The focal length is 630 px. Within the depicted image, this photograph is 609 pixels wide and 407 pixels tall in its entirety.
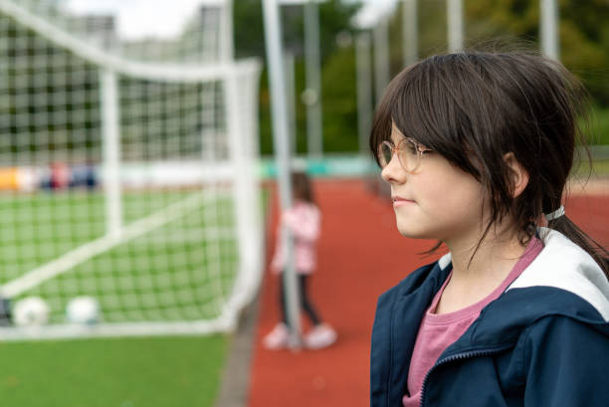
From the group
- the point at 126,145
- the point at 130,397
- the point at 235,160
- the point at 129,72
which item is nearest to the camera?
the point at 130,397

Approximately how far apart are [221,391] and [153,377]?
536 millimetres

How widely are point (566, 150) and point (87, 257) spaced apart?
938 cm

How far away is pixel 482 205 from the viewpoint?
109cm

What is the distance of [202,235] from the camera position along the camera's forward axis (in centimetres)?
1130

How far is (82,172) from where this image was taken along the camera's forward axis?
2172 cm

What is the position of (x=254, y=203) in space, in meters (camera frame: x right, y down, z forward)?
(-0.65, 0.00, 8.15)

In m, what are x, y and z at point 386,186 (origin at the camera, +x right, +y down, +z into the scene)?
(2.02, -0.42, 15.54)

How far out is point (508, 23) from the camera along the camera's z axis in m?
7.21

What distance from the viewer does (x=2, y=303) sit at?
5.59 metres

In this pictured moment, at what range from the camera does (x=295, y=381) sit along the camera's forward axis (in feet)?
13.8

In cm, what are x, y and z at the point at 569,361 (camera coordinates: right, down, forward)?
(36, 22, 86)

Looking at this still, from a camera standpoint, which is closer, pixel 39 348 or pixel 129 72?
pixel 39 348

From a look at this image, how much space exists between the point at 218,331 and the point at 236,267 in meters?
2.67

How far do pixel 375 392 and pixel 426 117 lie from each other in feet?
1.75

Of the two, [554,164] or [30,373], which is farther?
[30,373]

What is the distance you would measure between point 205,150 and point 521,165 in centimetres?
653

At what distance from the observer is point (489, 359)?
0.96 metres

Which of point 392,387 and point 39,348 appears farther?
point 39,348

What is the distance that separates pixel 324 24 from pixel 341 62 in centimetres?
895

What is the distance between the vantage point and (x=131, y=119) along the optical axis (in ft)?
38.3

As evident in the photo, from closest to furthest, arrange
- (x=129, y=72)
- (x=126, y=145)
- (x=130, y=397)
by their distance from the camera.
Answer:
(x=130, y=397) → (x=129, y=72) → (x=126, y=145)

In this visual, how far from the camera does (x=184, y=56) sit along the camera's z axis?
666cm
